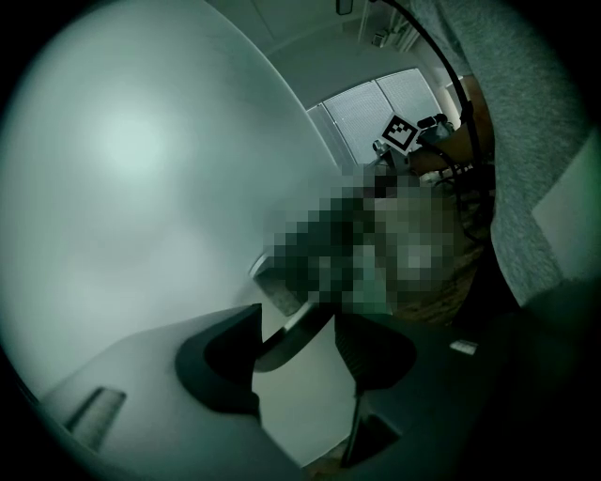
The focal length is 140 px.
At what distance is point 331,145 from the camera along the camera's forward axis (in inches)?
94.80

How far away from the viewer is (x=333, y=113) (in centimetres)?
215.3

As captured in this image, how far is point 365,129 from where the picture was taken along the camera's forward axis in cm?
217.1

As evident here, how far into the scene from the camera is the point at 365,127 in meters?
2.16
